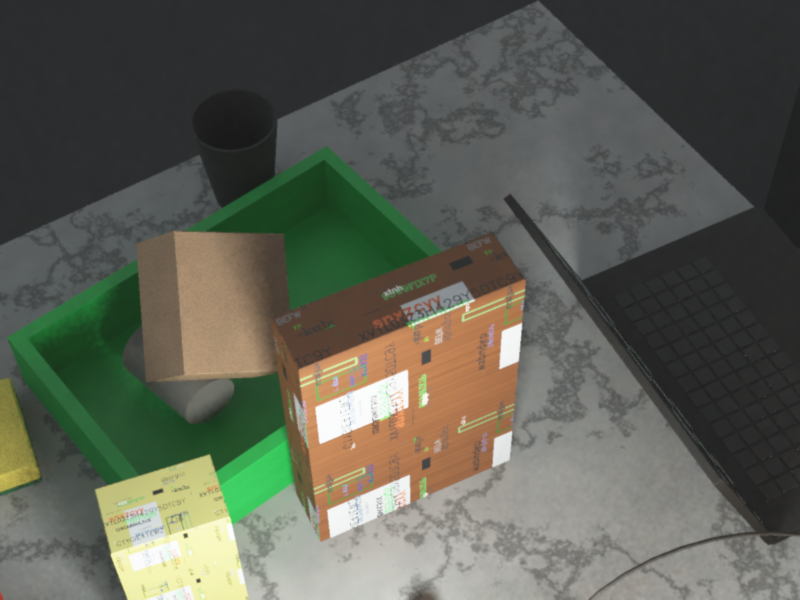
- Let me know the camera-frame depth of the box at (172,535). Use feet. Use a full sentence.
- Relative to the camera, the box at (172,535) sits at a depth of 3.6 ft.
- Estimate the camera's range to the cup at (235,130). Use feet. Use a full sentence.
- The camera is separated from the cup at (235,130) by 5.0 ft.
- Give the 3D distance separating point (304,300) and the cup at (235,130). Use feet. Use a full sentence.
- The real-world distance between point (304,300) and the cup at (235,130) is approximately 0.7 ft.
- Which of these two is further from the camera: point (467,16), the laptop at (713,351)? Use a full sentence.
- Depth comparison of point (467,16) and the laptop at (713,351): the farther is point (467,16).
